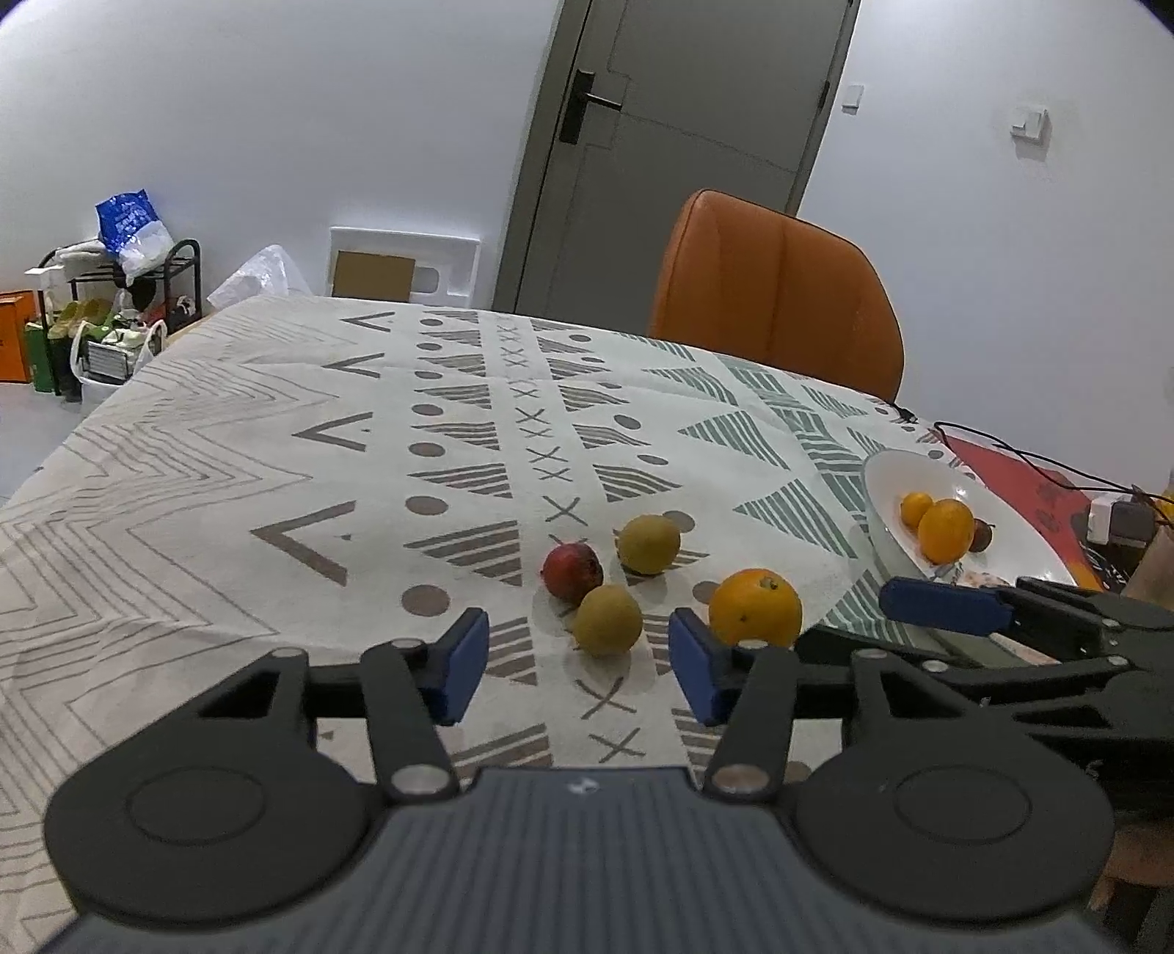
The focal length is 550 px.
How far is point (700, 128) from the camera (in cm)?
135.8
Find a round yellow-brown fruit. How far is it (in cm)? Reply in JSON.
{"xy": [756, 604], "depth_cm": 20.4}
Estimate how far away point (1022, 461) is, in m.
0.61
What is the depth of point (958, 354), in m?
0.96
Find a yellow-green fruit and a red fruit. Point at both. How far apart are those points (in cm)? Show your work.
Yellow-green fruit: pixel (609, 621), depth ≈ 19.3 cm
Red fruit: pixel (572, 571), depth ≈ 21.0 cm
Difference across the image ≈ 2.1 cm
Depth difference = 21.0 - 19.3 = 1.7 cm
Straight-line distance = √(difference across the image² + depth difference²) = √(2.1² + 1.7²) = 2.7 cm
